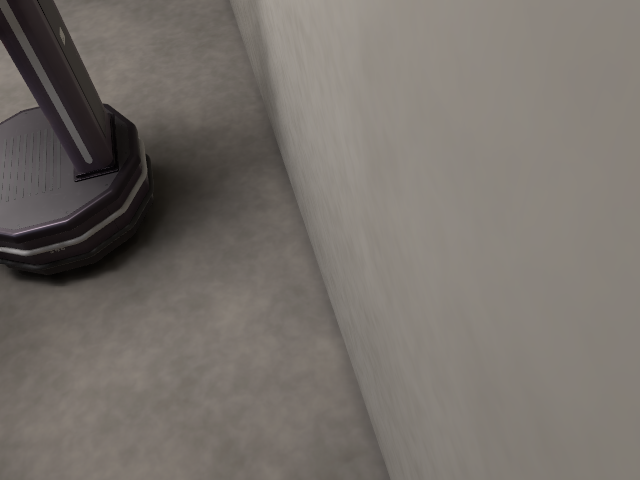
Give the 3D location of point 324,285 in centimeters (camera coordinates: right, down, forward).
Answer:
(1.4, 13.8, 180.5)

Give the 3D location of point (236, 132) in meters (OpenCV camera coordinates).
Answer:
(-0.318, -0.409, 2.268)

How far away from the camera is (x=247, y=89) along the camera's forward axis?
242.4 cm

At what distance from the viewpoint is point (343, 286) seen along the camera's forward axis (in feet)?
4.42

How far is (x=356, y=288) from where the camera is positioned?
45.08 inches

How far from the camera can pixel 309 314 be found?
1.75 m

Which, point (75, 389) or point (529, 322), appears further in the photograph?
point (75, 389)

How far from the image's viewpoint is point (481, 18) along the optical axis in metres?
0.34

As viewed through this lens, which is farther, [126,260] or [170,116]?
[170,116]

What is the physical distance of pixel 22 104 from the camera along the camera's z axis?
2492 millimetres

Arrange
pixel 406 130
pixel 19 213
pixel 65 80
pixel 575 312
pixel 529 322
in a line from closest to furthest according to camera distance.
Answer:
1. pixel 575 312
2. pixel 529 322
3. pixel 406 130
4. pixel 65 80
5. pixel 19 213

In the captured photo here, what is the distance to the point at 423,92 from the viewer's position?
0.47 m

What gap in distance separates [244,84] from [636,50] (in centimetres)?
233.4

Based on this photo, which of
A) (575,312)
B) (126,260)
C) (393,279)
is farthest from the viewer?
(126,260)

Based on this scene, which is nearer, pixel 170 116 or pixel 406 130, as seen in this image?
pixel 406 130

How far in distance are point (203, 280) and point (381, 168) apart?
1.27m

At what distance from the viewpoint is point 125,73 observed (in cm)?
256.5

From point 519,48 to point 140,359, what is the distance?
158.9 cm

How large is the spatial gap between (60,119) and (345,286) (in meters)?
0.94

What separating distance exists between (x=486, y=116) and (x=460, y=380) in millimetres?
308

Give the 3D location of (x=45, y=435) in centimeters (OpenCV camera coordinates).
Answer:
(-73.2, 52.1, 158.8)

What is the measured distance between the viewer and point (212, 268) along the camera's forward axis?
1.88 metres

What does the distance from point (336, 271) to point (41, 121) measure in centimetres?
123.6
